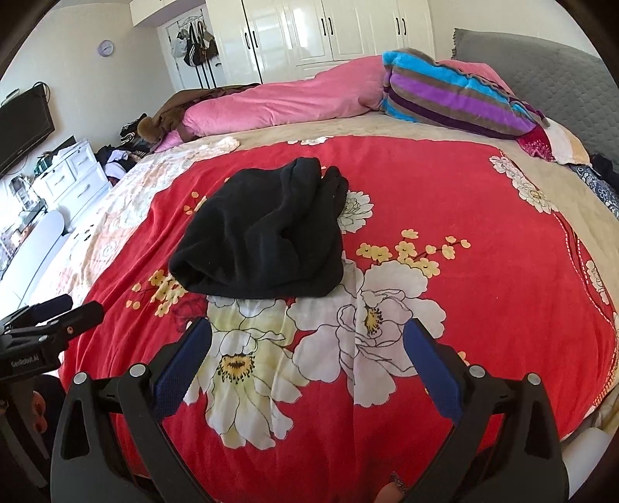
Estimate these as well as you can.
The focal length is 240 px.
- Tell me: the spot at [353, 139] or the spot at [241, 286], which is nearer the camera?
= spot at [241, 286]
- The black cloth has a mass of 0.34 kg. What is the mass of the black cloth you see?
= The black cloth has a mass of 0.34 kg.
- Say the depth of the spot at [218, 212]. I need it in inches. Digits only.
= 11.0
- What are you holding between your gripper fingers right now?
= Nothing, the gripper fingers are apart and empty.
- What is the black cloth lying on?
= The red floral bedding
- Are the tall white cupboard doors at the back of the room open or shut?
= Shut
